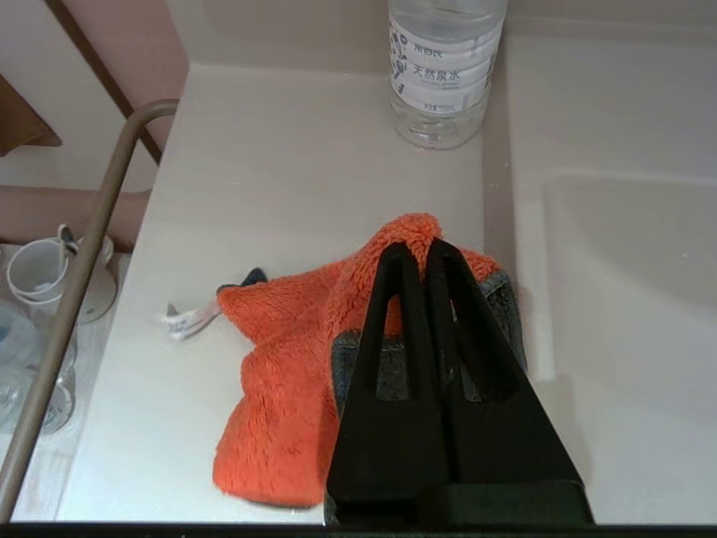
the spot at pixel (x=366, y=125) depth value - 34.9cm.
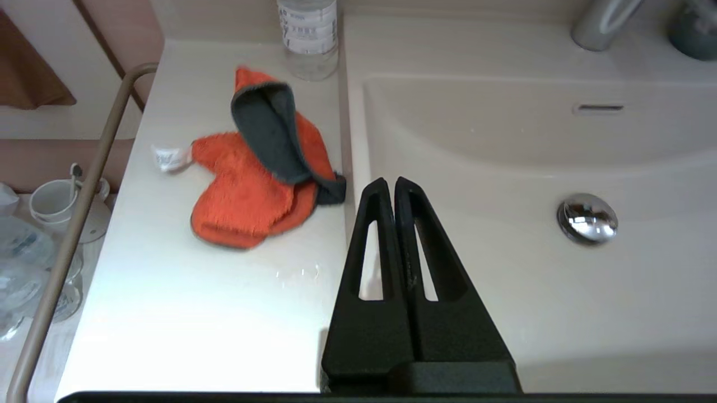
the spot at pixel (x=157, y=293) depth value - 30.2cm.
